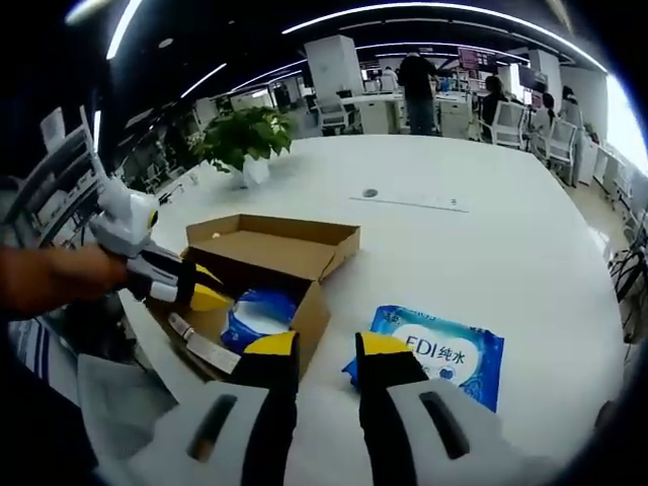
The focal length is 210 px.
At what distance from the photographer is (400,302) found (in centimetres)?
28.6

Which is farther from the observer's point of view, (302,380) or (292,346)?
(302,380)

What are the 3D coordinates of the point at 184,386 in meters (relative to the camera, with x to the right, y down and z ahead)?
(-0.227, 0.239, 0.228)

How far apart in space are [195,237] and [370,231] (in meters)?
0.36

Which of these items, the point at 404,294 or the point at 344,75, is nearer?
the point at 404,294

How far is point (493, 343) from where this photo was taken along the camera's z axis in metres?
0.17

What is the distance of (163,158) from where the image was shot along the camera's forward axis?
4.42 metres

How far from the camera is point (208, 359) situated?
0.20 metres

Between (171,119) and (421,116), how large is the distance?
6.34 metres

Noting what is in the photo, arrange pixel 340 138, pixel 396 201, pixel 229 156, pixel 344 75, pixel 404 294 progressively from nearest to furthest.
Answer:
1. pixel 404 294
2. pixel 396 201
3. pixel 229 156
4. pixel 340 138
5. pixel 344 75

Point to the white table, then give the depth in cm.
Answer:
(476, 252), 31.0 cm

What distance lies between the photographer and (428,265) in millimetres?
320

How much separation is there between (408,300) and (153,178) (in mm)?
6322

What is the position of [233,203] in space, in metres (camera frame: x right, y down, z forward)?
(-0.316, -0.126, 0.685)

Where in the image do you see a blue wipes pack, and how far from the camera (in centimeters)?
[446,350], 18.5 centimeters

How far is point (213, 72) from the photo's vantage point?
11.927ft

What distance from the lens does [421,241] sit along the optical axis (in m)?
0.36

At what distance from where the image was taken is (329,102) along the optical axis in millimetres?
2839

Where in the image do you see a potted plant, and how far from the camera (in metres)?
[243, 141], 0.602 metres

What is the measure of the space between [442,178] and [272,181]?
22.29 inches
